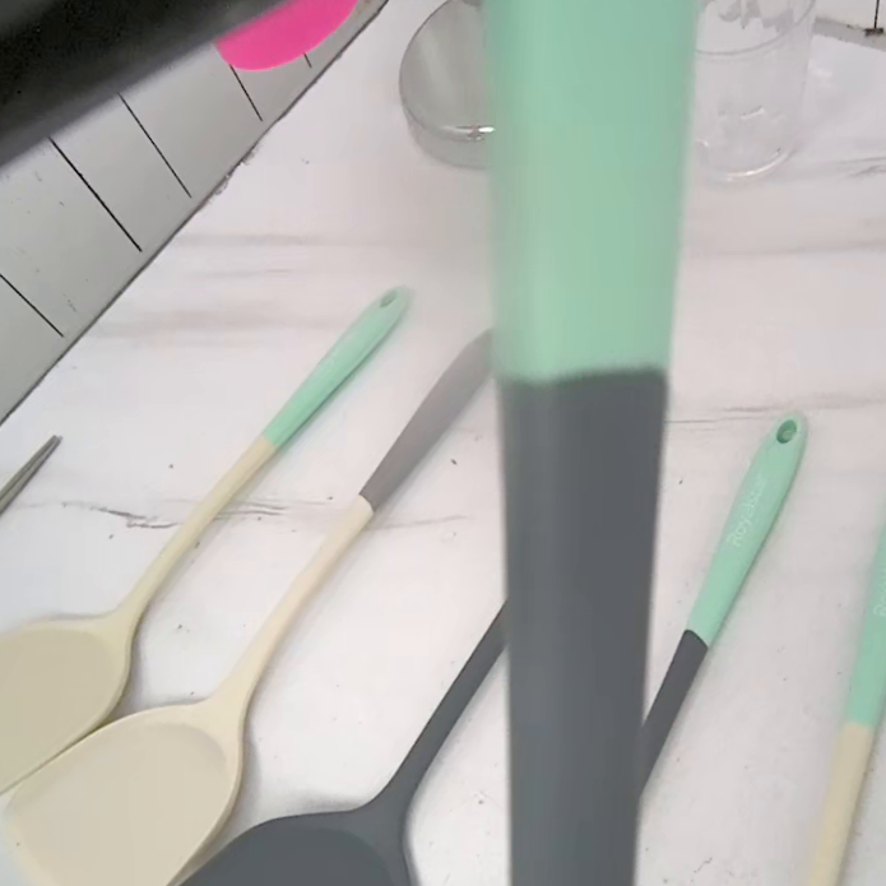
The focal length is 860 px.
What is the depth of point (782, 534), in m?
0.38
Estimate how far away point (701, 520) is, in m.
0.39
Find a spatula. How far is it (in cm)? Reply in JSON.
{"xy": [19, 694], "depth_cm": 40.7}
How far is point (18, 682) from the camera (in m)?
0.41
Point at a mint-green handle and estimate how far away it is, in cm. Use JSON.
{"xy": [376, 321], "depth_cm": 47.8}
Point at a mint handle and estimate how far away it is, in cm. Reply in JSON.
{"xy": [784, 449], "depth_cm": 38.6}
